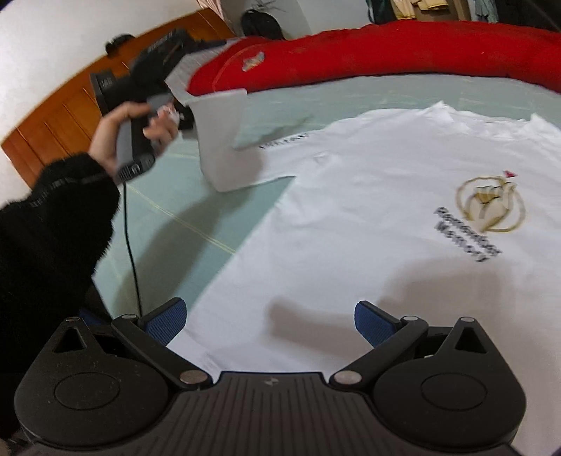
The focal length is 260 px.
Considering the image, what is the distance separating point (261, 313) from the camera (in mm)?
228

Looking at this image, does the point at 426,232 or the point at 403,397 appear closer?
the point at 403,397

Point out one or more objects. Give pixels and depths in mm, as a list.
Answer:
- pale green checked bed [168, 225]: 407 mm
- gold emblem [488, 212]: 180 mm
- long red bolster [386, 52]: 462 mm

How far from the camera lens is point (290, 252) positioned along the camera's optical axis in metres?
0.259

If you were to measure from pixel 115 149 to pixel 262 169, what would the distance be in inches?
8.89

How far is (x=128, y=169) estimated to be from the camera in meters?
0.214

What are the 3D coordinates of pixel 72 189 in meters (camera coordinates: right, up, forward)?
(-0.191, 0.050, 0.192)

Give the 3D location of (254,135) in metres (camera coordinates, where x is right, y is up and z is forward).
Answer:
(-0.039, 0.225, 0.522)

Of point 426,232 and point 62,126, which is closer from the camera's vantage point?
point 426,232

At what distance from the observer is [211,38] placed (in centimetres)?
117.5

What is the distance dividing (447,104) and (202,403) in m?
0.505

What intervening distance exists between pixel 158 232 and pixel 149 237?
2.0 centimetres

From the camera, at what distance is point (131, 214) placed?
525 mm

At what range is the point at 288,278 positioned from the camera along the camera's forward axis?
0.240 m

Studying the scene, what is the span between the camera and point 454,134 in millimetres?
268

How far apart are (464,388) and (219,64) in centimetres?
122.7

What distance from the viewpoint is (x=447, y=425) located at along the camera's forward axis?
3.4 centimetres

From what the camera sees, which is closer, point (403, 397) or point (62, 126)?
point (403, 397)
